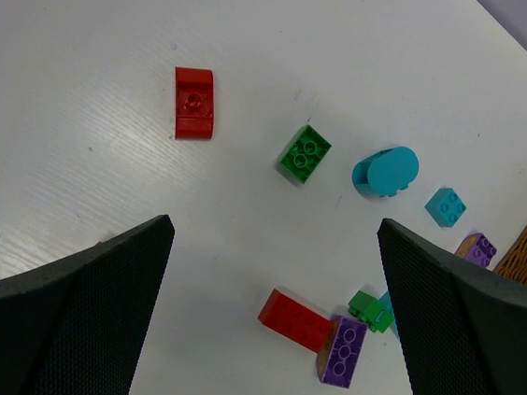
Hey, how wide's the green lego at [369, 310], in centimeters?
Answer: Approx. 2.4 cm
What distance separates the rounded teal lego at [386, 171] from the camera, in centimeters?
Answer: Approx. 35.5 cm
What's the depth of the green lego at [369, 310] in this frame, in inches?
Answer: Approx. 13.7 in
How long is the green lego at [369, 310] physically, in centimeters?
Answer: Approx. 4.2 cm
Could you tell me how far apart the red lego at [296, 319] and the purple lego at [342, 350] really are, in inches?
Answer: Approx. 2.3 in
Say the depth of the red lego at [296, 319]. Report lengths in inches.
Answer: Approx. 13.1 in
